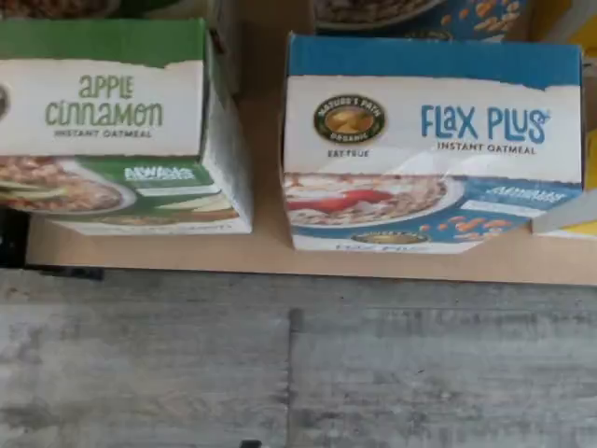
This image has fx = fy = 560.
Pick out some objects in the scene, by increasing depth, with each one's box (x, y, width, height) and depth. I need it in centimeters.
- blue oatmeal box: [284, 35, 298, 219], 22.9 cm
- green oatmeal box: [0, 19, 253, 216], 23.5 cm

